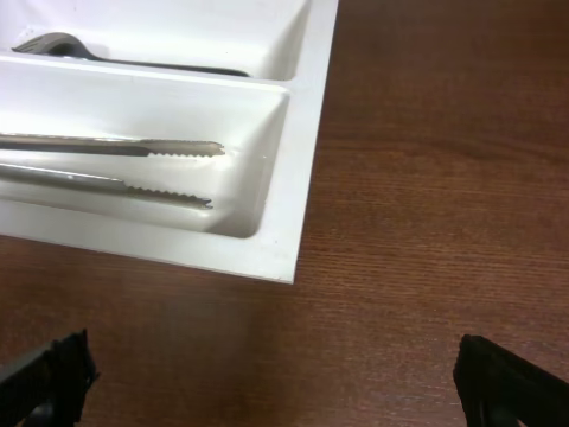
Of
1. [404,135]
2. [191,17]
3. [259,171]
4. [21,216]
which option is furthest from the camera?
[191,17]

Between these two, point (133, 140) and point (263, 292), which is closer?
point (263, 292)

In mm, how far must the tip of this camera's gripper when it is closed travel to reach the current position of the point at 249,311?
99

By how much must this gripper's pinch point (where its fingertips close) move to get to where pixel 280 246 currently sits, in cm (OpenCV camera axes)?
(0.2, -2.1, 6.5)

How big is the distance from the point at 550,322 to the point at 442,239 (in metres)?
0.064

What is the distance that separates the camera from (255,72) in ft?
0.924

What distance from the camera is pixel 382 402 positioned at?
17.3 cm

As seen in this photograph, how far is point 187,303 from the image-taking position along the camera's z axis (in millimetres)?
192

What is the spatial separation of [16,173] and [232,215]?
0.139m

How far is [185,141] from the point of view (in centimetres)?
23.3

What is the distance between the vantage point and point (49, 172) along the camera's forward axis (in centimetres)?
22.8

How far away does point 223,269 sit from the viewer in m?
0.155

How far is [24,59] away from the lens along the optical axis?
0.213 metres

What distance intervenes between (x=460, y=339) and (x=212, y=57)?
0.247m

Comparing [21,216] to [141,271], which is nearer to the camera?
[21,216]

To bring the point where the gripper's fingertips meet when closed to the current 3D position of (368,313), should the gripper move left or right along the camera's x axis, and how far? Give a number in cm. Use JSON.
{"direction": "right", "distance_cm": 4.6}

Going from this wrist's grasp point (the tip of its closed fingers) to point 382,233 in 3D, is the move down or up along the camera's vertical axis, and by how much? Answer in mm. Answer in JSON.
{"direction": "up", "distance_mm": 24}

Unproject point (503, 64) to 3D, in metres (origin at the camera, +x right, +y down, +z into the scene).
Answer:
(0.169, -0.115, 0.302)

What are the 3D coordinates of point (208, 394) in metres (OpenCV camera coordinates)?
(-0.034, 0.081, 0.171)

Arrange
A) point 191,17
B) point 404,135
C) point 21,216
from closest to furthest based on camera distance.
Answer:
1. point 21,216
2. point 404,135
3. point 191,17

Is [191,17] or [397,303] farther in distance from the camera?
[191,17]

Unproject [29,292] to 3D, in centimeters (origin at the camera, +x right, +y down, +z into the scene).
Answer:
(-13.1, 4.0, 19.1)

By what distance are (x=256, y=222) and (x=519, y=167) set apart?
179mm

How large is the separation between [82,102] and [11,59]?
43 mm

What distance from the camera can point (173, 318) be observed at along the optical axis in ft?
0.616

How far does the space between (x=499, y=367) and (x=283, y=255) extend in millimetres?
92

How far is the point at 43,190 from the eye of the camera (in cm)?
22.3
